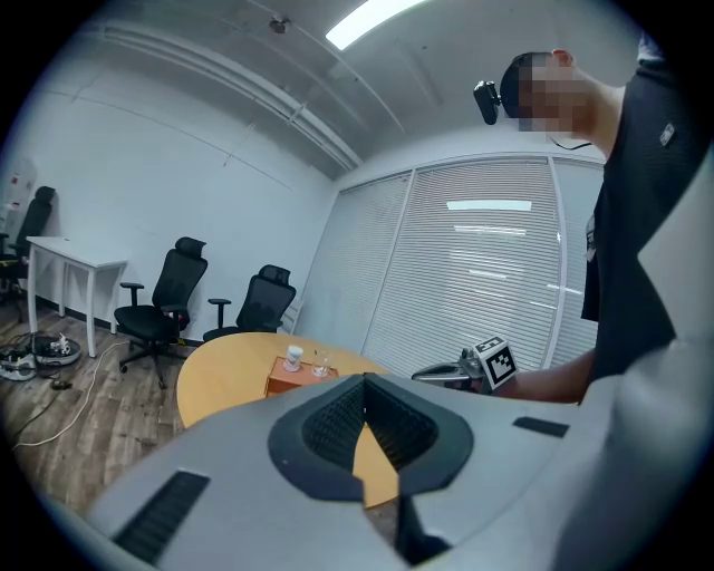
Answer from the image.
<question>Camera-wise, the spot at pixel 287,173 or the spot at pixel 433,308, which is closer?</question>
<answer>The spot at pixel 433,308</answer>
<question>Please report the distance between the lens and the spot at pixel 272,174.</question>
<answer>1.69 m</answer>
<question>From this vantage point, how far off is the spot at pixel 224,215?</question>
<answer>1.44 m</answer>
<question>What's the camera's distance to the spot at pixel 460,251?</question>
<answer>0.95 m</answer>
<question>What's the distance from my viewpoint to the spot at pixel 326,131?</question>
<answer>1.46 m</answer>
<question>What's the distance from my viewpoint to the spot at pixel 250,210?</question>
<answer>1.62 m</answer>
<question>Find the distance between the spot at pixel 250,210 and the spot at pixel 326,131.</question>
<answer>1.23 m</answer>
